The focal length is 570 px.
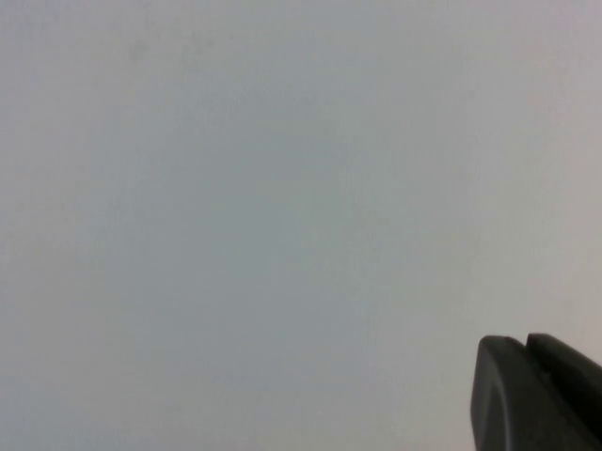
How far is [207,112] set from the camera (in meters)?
0.352

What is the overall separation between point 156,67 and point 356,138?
0.427ft

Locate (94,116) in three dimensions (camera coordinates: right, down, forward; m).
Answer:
(-0.123, -0.071, 0.348)

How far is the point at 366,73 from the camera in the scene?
1.161ft

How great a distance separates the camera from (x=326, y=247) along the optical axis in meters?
0.370

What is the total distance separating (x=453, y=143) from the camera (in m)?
0.365

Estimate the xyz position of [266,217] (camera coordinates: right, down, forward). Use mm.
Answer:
(-20, -10, 365)

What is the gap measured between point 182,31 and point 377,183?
0.498ft

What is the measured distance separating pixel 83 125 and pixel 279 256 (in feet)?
0.476

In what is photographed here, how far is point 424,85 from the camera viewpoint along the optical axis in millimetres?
358

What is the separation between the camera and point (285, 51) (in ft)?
1.147

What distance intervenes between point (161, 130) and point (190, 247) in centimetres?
7.6

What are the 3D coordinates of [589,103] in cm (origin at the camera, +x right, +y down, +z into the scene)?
(18.7, -8.3, 36.8)

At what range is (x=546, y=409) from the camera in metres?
0.080

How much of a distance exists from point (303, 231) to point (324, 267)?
28 millimetres

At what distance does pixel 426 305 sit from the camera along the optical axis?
38.2 centimetres

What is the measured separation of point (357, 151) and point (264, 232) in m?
0.079

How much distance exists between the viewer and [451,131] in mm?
364
